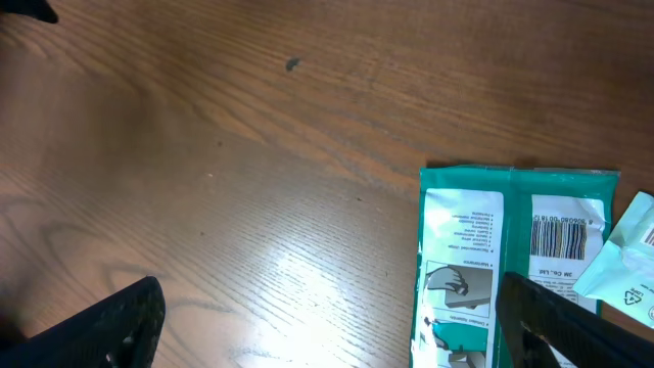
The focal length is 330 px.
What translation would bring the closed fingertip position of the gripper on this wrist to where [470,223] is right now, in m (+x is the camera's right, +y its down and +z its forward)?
(0.117, -0.002, 0.169)

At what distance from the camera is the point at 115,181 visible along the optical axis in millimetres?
397

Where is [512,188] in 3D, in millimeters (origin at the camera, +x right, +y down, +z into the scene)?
(148, 5, 260)

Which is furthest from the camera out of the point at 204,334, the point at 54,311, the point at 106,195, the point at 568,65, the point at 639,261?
the point at 54,311

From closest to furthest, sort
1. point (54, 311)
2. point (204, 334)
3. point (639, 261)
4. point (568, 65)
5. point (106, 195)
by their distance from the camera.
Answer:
point (639, 261) < point (568, 65) < point (204, 334) < point (106, 195) < point (54, 311)

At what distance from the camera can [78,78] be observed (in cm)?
41.3

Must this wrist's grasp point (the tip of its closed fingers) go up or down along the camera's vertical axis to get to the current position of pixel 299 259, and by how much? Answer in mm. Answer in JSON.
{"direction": "down", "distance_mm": 41}

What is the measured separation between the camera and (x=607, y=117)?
0.825 feet

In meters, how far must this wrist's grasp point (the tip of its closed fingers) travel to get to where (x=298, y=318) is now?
0.257

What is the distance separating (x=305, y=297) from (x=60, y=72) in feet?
1.375

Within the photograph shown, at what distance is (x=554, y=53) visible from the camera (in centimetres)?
26.1

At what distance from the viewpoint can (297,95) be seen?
326mm

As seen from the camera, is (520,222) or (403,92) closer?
(520,222)

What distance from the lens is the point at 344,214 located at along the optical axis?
0.314 meters

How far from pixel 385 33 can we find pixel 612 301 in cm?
27.4

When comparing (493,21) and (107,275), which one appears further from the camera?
(107,275)

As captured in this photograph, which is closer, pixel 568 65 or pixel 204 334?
pixel 568 65

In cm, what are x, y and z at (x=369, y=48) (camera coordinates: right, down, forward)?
(4.2, -12.3, 30.5)

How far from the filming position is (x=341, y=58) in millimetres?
312

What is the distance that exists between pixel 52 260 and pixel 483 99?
543 mm

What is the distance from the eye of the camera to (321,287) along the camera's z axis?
322 millimetres

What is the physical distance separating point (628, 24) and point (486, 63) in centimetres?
9.8

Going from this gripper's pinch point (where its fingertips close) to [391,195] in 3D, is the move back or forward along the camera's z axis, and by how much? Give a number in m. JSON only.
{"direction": "forward", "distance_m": 0.206}

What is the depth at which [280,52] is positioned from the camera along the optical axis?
331 millimetres

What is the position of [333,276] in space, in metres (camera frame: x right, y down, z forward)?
(0.009, 0.090, 0.318)

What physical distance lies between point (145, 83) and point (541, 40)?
0.399m

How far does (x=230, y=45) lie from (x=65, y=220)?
1.027ft
